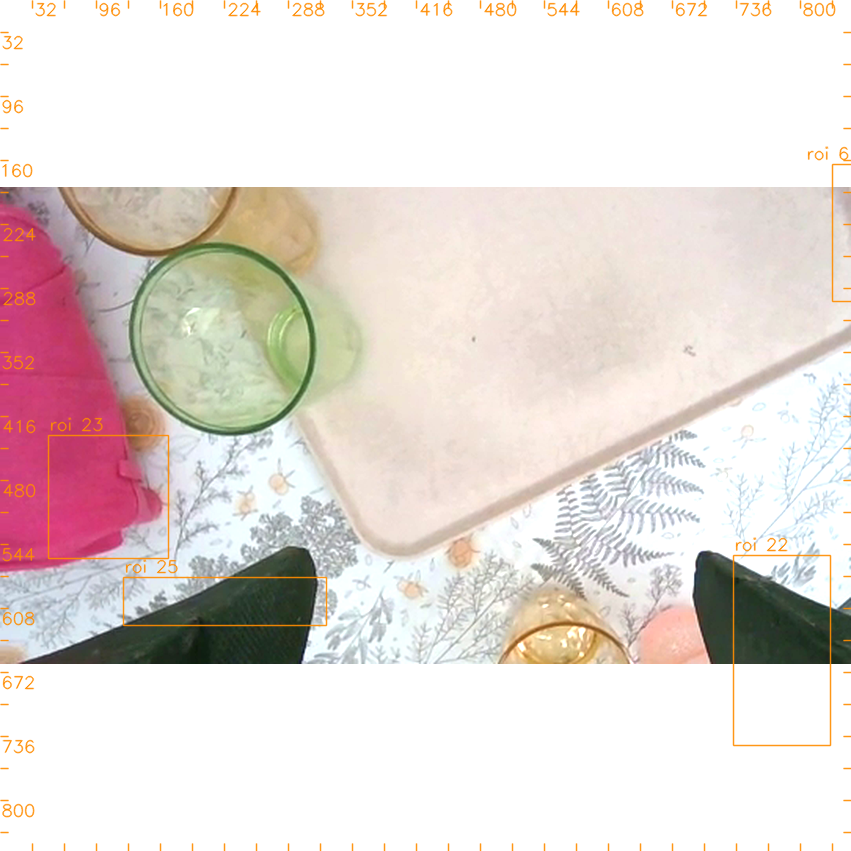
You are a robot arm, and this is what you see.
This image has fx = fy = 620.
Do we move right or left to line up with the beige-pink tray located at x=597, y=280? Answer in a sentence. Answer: Horizontally, the beige-pink tray located at x=597, y=280 is offset from the gripper to the right.
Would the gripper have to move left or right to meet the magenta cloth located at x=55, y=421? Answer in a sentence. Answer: To bring the tool in line with the magenta cloth located at x=55, y=421, nudge it left.
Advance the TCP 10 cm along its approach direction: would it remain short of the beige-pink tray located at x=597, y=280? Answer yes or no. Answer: Yes.
